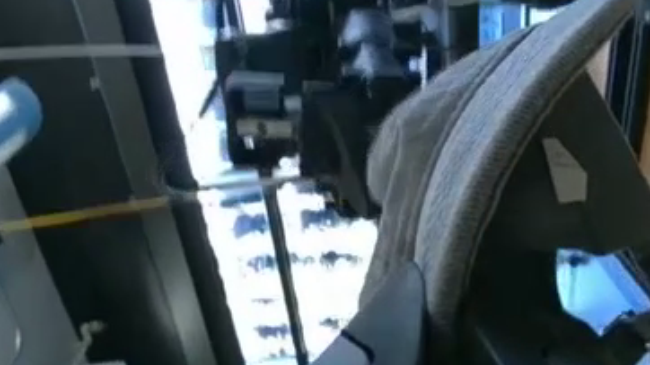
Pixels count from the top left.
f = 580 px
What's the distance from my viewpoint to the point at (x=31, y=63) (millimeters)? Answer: 3594 mm
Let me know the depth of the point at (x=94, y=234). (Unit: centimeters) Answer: 403.0 cm
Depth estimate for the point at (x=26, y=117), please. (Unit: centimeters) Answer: 253.0 cm
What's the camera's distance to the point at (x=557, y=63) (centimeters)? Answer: 9.3 cm
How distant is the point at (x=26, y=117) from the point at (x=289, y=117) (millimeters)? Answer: 2501 mm
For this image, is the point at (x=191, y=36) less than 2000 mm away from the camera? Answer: no
